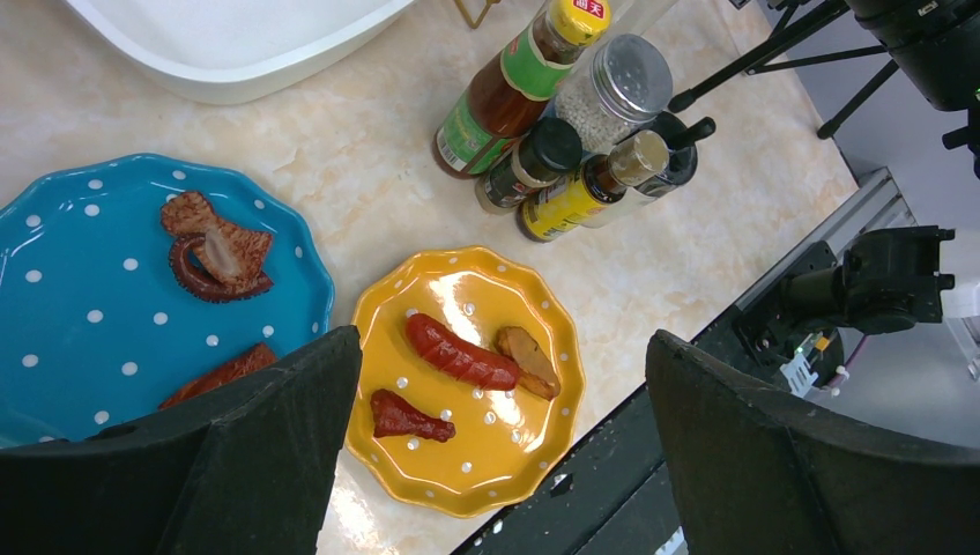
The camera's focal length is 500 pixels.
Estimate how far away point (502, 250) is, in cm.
42.8
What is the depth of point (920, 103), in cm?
63.4
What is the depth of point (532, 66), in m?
0.292
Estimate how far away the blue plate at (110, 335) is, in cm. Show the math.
Physical size: about 14.4 cm
Edge pixels: (92, 166), (176, 390)
Size in pixels = sqrt((176 - 92)^2 + (390 - 166)^2) = 239 px
Depth = focal length * physical size / size in pixels = 500 * 14.4 / 239 = 30.1 cm
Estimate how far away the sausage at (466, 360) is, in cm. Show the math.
Physical size: about 9.1 cm
Edge pixels: (406, 328), (514, 386)
Size in pixels = sqrt((514 - 406)^2 + (386 - 328)^2) = 123 px
Depth = focal length * physical size / size in pixels = 500 * 9.1 / 123 = 37.0 cm
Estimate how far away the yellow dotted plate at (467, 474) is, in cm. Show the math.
Physical size: about 19.7 cm
Edge pixels: (459, 516), (475, 247)
Size in pixels = sqrt((475 - 459)^2 + (516 - 247)^2) = 269 px
Depth = focal length * physical size / size in pixels = 500 * 19.7 / 269 = 36.6 cm
